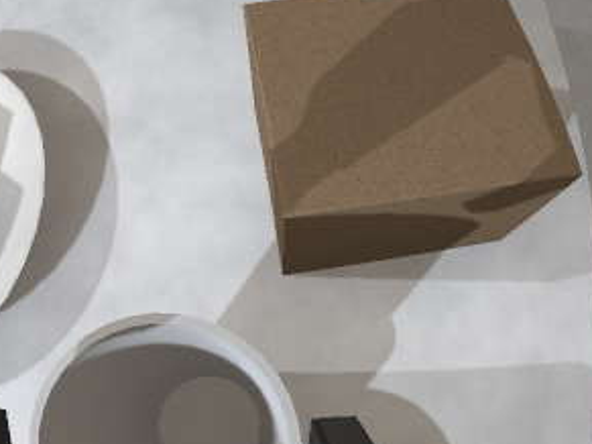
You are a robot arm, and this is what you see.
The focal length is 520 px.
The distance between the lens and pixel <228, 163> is 270 millimeters.
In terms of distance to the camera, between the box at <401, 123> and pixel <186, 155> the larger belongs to pixel <186, 155>.
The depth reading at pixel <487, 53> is 193 millimeters.
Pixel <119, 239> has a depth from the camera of 255 millimeters.
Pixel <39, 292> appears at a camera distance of 245 millimeters.
